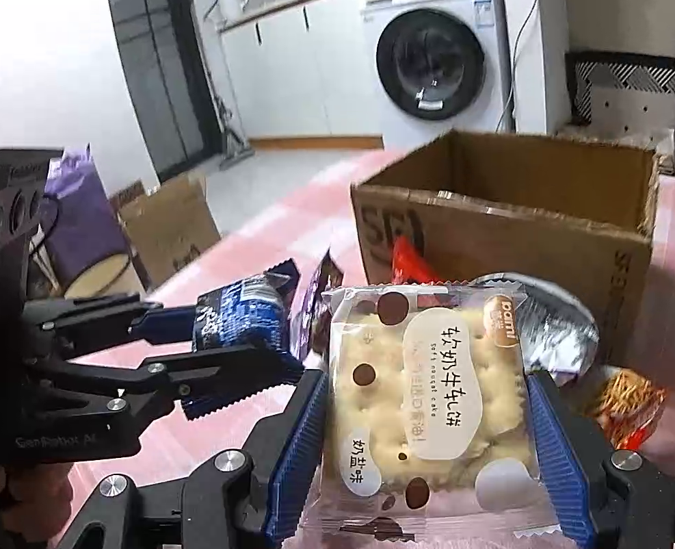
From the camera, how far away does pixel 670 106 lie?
154.9 centimetres

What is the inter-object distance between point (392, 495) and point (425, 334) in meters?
0.047

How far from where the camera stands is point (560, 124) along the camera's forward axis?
1.868 meters

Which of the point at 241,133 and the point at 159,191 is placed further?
the point at 241,133

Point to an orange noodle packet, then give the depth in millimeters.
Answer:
[626,399], 169 millimeters

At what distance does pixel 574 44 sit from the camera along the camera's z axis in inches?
69.00

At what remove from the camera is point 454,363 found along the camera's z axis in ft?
0.370

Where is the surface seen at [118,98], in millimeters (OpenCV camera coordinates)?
(-1101, -821, 1715)

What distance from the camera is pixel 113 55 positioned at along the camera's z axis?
162.3cm

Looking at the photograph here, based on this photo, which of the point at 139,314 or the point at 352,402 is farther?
the point at 139,314

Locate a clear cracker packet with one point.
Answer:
[428,399]

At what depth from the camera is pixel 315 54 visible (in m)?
2.323

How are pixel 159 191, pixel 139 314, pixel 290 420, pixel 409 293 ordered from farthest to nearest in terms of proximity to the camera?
pixel 159 191 → pixel 139 314 → pixel 409 293 → pixel 290 420

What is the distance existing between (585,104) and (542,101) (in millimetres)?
549

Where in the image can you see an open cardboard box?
(517, 221)

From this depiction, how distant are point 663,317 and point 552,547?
218mm

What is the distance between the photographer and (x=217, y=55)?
2.818 metres

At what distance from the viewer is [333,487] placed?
0.338 feet

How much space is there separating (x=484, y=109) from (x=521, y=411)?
1.974 metres

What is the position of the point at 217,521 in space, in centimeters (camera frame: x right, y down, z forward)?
(-2.4, 4.4, 6.5)
